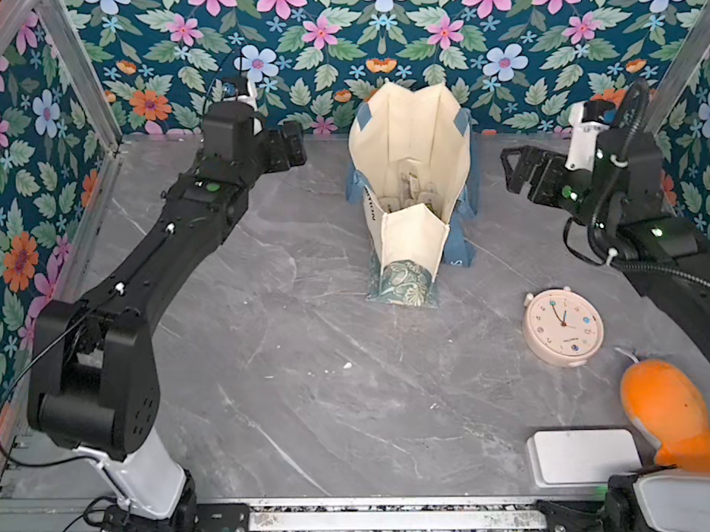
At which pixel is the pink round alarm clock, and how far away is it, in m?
(563, 326), 0.925 m
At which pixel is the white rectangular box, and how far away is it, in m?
(559, 458), 0.785 m
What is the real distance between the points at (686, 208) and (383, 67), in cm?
68.2
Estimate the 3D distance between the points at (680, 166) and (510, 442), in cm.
68.7
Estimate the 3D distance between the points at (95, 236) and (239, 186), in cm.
56.4
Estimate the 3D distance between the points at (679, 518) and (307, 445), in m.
0.486
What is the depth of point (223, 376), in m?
0.909
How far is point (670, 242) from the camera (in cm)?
55.7
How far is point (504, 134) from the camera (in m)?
1.276
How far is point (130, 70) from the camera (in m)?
1.136
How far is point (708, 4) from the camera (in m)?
1.004
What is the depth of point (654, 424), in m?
0.783
